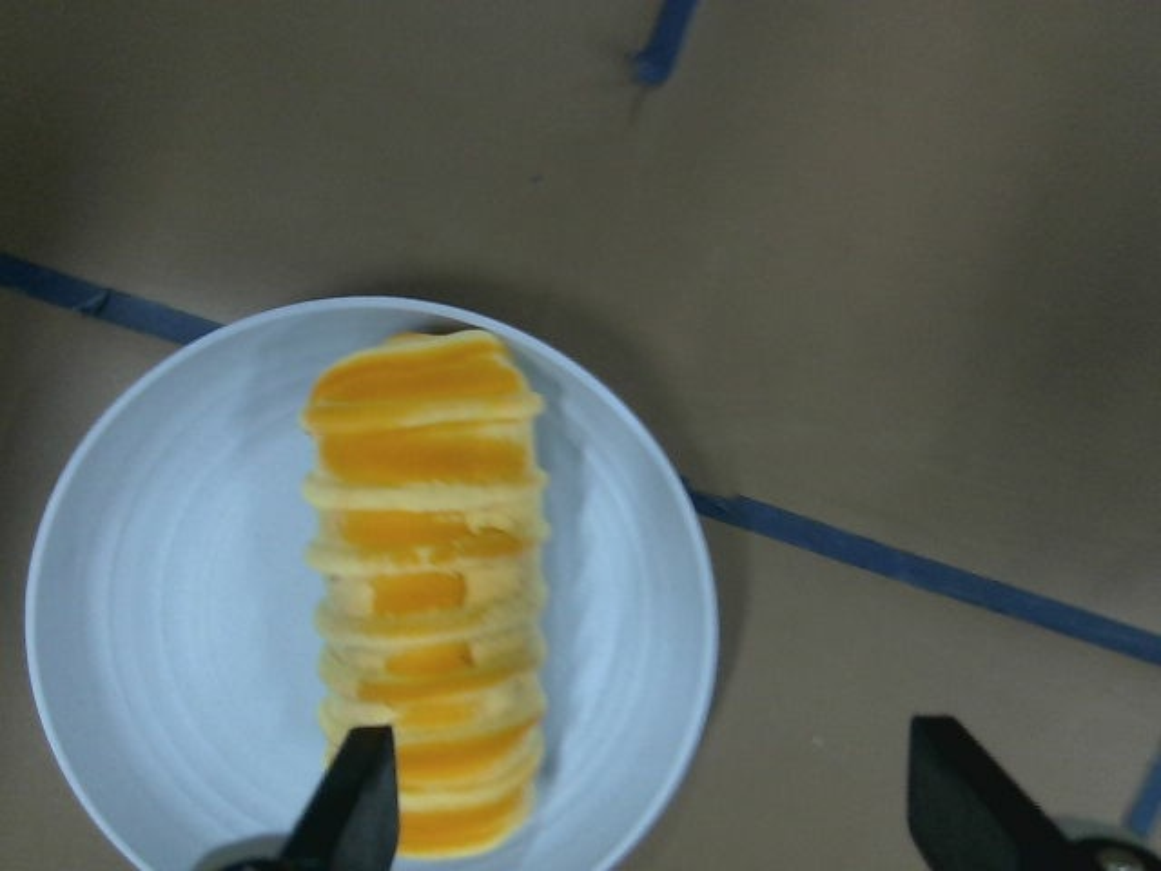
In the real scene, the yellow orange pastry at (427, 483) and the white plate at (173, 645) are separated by 4 inches, point to point.
